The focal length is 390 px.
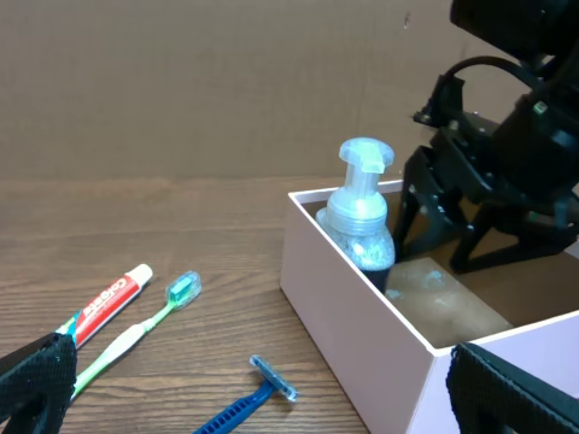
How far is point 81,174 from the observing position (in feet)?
1.878

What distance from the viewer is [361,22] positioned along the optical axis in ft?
1.753

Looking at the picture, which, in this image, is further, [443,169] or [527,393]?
[443,169]

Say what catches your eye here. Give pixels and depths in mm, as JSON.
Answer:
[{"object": "pump bottle", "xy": [361, 217], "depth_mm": 285}]

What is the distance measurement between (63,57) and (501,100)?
0.641 meters

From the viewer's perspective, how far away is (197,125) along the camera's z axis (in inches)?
22.29

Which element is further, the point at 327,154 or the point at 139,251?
the point at 327,154

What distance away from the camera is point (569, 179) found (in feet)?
0.761

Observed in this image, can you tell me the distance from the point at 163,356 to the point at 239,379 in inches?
2.51

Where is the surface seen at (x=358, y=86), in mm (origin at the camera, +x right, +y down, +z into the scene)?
(100, -191, 579)

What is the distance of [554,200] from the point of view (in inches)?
9.56

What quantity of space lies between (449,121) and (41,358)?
300 mm

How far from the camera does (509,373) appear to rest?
0.258ft

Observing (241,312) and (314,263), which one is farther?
(241,312)

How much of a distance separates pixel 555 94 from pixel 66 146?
0.572 meters

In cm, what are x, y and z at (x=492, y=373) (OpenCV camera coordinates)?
(4.1, 3.1, 8.1)

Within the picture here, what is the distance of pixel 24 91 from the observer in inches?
19.69

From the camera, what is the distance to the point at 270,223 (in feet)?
1.632
